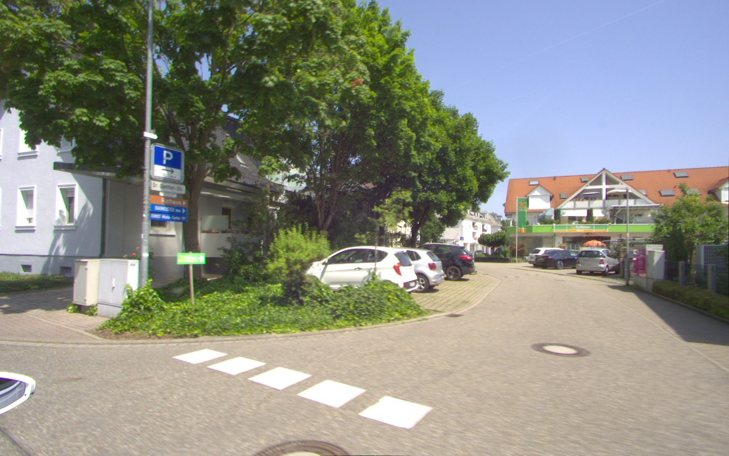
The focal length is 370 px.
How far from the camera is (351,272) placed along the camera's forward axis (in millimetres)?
10663

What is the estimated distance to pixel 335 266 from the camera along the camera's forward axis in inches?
429

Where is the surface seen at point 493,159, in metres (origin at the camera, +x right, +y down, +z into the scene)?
(8.42, -4.73, 24.36)

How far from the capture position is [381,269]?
10.3 m

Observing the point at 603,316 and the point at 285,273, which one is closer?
the point at 285,273

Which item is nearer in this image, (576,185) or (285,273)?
(285,273)

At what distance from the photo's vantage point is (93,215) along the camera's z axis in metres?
13.0

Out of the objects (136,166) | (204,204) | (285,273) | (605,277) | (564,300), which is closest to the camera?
(285,273)

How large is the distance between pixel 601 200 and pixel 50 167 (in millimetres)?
52996

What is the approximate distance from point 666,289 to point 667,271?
2923 millimetres

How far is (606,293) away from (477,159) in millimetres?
9497

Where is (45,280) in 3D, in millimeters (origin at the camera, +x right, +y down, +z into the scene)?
(-9690, 1333, 11298)

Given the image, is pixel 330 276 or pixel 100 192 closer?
pixel 330 276

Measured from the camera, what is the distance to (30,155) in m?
14.3

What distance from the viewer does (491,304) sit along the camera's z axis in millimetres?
10373

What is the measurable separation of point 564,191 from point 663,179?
1166 cm

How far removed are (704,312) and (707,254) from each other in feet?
18.0

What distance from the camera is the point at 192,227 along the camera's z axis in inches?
392

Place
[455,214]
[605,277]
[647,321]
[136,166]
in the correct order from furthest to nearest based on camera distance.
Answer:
[605,277] > [455,214] > [136,166] > [647,321]

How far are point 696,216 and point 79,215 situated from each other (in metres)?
29.0

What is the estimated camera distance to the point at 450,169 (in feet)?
66.3

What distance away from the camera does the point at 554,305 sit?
1010 cm

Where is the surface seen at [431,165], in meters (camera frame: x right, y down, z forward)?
(3.33, -3.33, 18.75)
